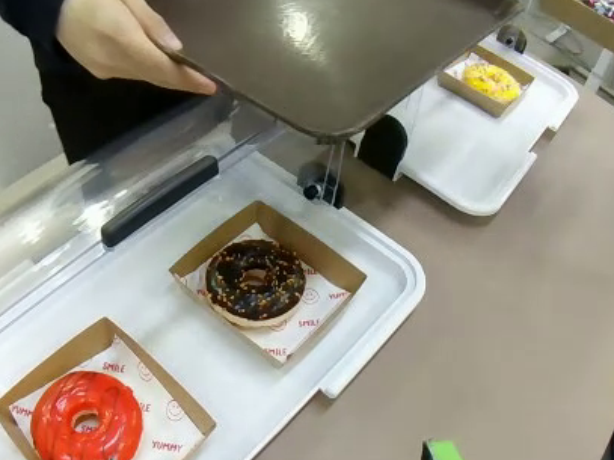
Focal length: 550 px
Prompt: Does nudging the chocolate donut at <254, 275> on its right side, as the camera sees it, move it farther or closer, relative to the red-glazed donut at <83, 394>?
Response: Closer.

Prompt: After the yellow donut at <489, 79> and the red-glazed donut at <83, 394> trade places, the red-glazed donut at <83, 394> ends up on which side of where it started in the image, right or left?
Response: Right.

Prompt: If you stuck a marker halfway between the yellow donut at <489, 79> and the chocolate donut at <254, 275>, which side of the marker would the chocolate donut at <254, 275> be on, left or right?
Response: Left.

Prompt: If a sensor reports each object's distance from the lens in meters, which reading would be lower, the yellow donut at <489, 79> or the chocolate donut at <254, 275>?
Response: The chocolate donut.

